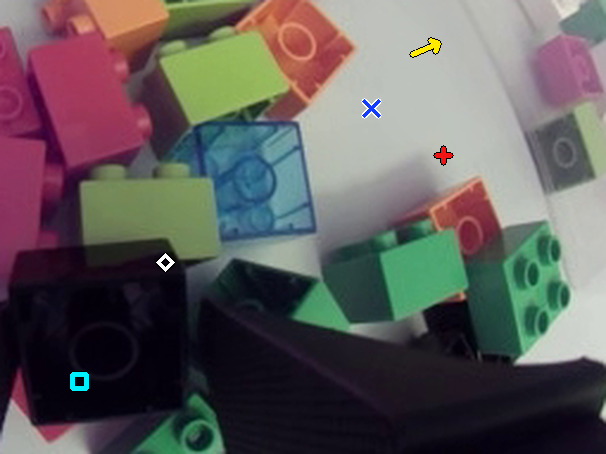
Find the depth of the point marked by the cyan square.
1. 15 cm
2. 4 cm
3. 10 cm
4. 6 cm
3.
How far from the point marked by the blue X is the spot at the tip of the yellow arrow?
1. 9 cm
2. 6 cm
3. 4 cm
2.
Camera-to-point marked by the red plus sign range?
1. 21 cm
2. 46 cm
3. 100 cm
1.
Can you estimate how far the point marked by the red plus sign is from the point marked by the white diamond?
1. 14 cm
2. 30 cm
1.
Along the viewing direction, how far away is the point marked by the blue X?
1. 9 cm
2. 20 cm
2.
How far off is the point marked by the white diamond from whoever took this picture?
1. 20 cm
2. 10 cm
2.
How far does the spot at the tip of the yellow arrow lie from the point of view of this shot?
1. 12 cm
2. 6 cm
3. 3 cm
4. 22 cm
4.
